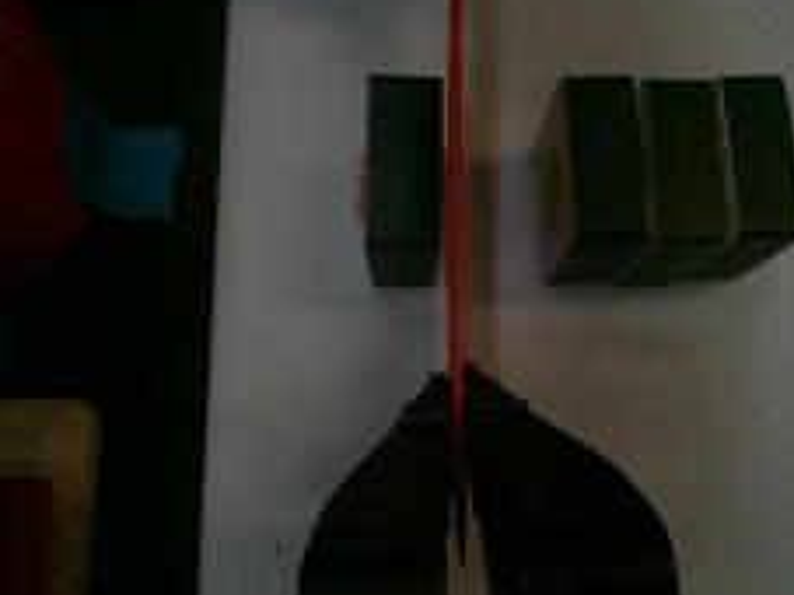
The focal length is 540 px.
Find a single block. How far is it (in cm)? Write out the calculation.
Pixel: (403, 183)
Opposite edges: (369, 179), (443, 181)
Apparent span = √((443 - 369)² + (181 - 179)²) = 74 px
Physical span ≈ 1.7 cm
Distance = focal length × physical span / apparent span = 540 × 1.7 / 74 = 12.4 cm
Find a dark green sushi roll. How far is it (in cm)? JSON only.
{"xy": [673, 176], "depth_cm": 12.3}
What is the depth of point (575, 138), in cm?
12.3
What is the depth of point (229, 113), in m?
0.159
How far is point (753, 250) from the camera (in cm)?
13.0
